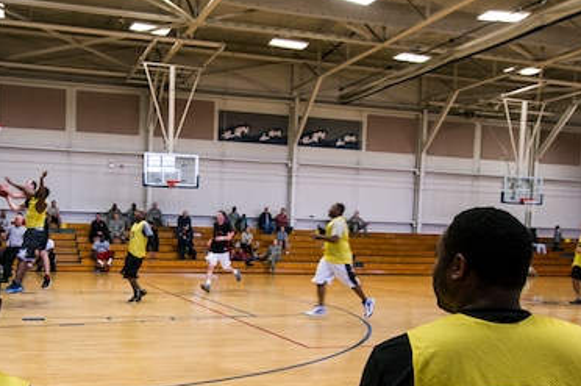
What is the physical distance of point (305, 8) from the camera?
55.9 ft

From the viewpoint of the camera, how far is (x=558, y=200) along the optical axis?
98.0 feet

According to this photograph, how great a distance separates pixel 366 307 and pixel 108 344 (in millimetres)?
4686

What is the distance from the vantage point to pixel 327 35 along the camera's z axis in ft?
60.9

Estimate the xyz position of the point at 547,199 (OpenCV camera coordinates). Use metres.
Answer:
(10.77, 0.50, 29.65)

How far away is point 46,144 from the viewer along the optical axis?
2104 cm

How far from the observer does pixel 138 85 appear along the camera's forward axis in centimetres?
2249

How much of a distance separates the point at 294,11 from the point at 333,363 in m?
12.4

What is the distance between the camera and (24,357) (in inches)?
224

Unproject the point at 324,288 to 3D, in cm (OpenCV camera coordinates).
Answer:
(51, 159, 1032)

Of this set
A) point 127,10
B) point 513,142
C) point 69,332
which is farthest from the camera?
point 513,142

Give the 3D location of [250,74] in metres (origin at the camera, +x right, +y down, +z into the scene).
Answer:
(-1.65, -4.38, 24.18)

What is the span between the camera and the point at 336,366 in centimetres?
620

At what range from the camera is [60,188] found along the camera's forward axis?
21300 millimetres

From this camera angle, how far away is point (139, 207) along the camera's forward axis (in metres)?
22.7

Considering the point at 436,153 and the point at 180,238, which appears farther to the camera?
the point at 436,153

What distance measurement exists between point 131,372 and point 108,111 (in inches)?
716

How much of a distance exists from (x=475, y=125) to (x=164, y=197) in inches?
534

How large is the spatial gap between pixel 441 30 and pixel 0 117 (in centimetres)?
1414

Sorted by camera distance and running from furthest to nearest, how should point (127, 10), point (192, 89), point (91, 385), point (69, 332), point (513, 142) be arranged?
point (513, 142) → point (192, 89) → point (127, 10) → point (69, 332) → point (91, 385)

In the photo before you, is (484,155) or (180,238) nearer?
(180,238)

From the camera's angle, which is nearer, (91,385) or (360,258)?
(91,385)

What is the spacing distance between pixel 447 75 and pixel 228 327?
20123 mm
